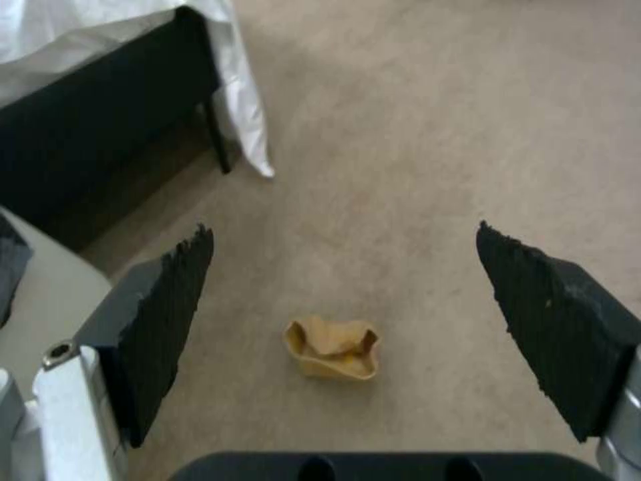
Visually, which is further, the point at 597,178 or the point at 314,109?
the point at 314,109

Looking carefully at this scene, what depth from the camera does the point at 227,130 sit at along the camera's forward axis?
0.936m

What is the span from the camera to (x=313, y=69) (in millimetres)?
1217

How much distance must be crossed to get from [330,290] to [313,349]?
0.434 ft

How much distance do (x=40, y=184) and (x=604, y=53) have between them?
1665 mm

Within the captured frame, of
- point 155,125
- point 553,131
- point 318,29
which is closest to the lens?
point 155,125

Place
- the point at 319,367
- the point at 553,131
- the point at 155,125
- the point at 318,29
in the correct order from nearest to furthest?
the point at 319,367 → the point at 155,125 → the point at 553,131 → the point at 318,29

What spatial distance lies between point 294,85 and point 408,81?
401mm

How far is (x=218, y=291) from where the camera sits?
2.379 feet

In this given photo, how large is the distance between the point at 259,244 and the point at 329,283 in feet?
0.635

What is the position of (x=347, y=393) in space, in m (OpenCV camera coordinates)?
(0.046, 0.210, 0.591)

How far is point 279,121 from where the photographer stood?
106.0 cm

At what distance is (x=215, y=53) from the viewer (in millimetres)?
763

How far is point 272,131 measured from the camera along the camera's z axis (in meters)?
1.031

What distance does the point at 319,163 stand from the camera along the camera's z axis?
93.1 centimetres

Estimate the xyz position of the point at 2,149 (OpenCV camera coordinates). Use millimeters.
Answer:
(-552, -116, 560)

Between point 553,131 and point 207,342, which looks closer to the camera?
point 207,342

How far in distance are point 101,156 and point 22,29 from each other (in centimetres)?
22.3

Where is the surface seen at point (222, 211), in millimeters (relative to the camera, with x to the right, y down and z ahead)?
(-263, -55, 859)

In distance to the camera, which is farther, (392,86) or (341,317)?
(392,86)

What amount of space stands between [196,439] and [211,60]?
61.8cm

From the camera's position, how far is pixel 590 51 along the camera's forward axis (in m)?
1.155

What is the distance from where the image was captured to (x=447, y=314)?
657mm
